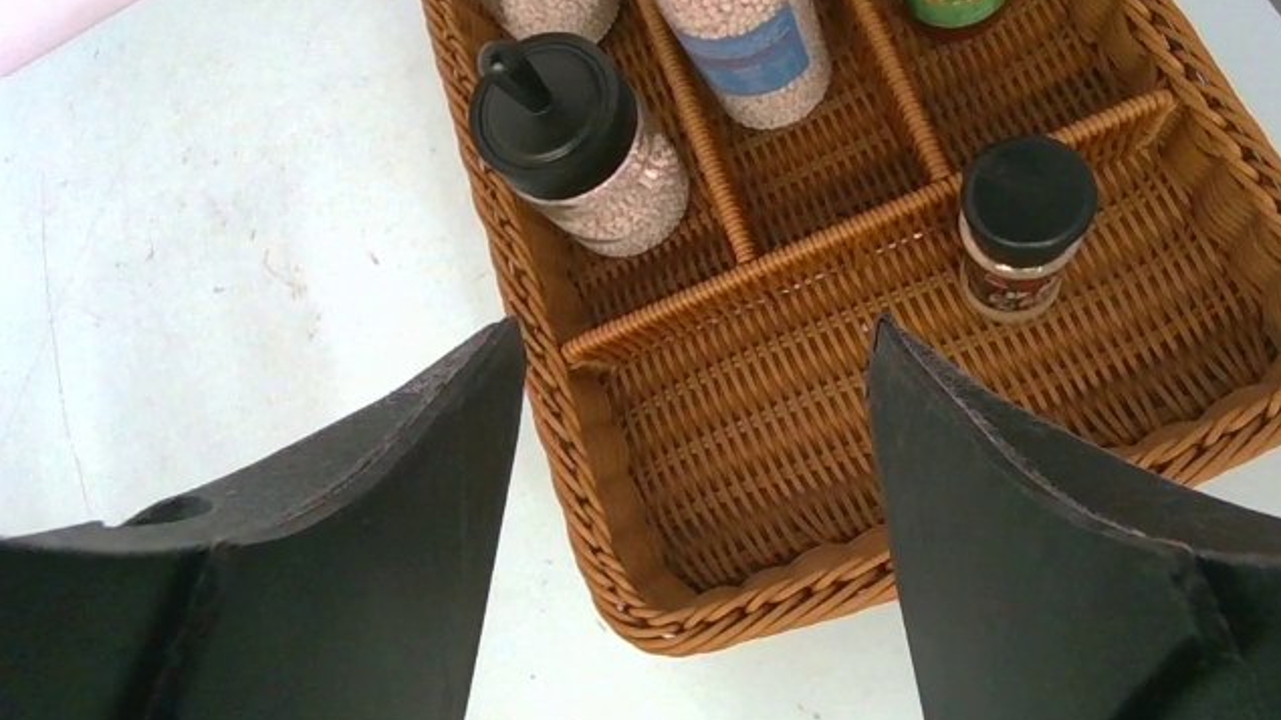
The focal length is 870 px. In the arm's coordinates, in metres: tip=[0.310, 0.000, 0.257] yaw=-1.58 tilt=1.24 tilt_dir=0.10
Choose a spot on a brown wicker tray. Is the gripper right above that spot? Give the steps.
Brown wicker tray: pixel (1201, 347)
Where the gripper would land: (864, 465)
Offset right in the picture ≈ 0.134 m
Offset up in the picture ≈ 0.041 m
Picture right, in the arm's axes = (cos(yaw), sin(yaw)) = (cos(-1.58), sin(-1.58)) = (-0.009, -1.000)
Picture up, in the arm's axes = (-sin(yaw), cos(yaw)) = (1.000, -0.009)
Move = offset right × picture right + offset up × picture up = 0.134 × (-0.009, -1.000) + 0.041 × (1.000, -0.009) = (0.040, -0.134) m
Target = tip + move = (0.310, 0.000) + (0.040, -0.134) = (0.350, -0.134) m
Length of the move = √(0.040² + (-0.134)²) = 0.140 m
Lined up (within 0.02 m)? 0.140 ≥ 0.02, so no
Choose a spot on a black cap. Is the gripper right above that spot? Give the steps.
Black cap: pixel (1029, 188)
Where the gripper would land: (864, 465)
Offset right in the picture ≈ 0.069 m
Offset up in the picture ≈ 0.075 m
Picture right, in the arm's axes = (cos(yaw), sin(yaw)) = (cos(-1.58), sin(-1.58)) = (-0.009, -1.000)
Picture up, in the arm's axes = (-sin(yaw), cos(yaw)) = (1.000, -0.009)
Move = offset right × picture right + offset up × picture up = 0.069 × (-0.009, -1.000) + 0.075 × (1.000, -0.009) = (0.074, -0.070) m
Target = tip + move = (0.310, 0.000) + (0.074, -0.070) = (0.384, -0.070) m
Length of the move = √(0.074² + (-0.070)²) = 0.102 m
Lined up (within 0.02 m)? 0.102 ≥ 0.02, so no
